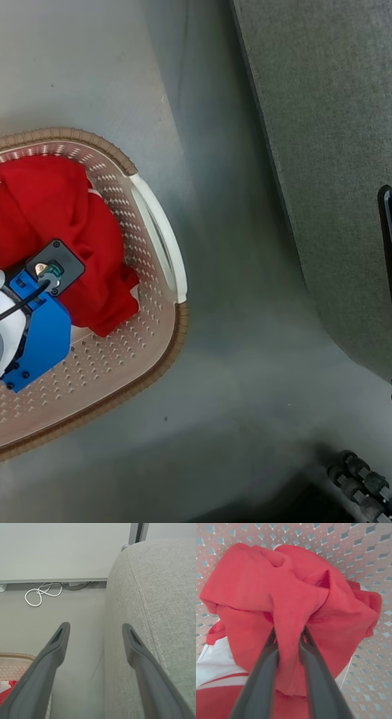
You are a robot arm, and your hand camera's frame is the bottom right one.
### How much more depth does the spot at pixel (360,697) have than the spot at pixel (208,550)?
0.038 metres behind.

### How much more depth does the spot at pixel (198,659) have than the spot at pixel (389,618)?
0.021 metres behind.

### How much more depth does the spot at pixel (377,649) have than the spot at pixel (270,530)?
0.023 metres behind.

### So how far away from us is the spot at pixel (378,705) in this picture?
That's 0.127 metres.

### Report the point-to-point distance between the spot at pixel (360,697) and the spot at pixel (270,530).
It's about 0.198 metres.

